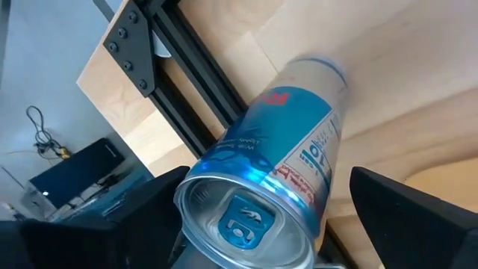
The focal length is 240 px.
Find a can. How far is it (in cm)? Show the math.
Location: (234, 193)
Edges: (209, 149), (332, 175)
Span in the image = √((332 - 209)² + (175 - 149)²) = 126 px
Physical span ≈ 5.1 cm
Distance from the camera = focal length × physical span / span in the image = 240 × 5.1 / 126 = 9.7 cm
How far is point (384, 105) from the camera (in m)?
0.168
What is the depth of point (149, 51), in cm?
20.1
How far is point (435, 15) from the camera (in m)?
0.134
